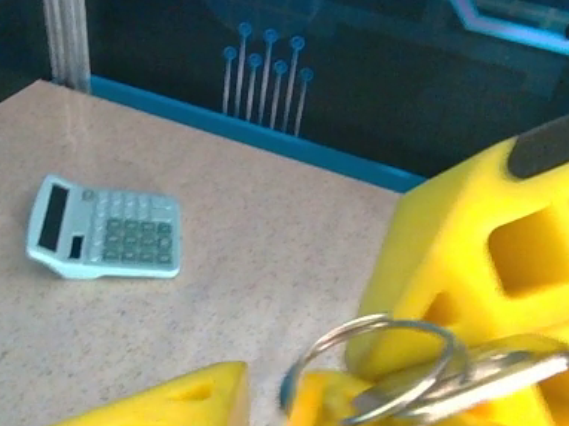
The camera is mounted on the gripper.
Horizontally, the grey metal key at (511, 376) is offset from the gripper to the right.
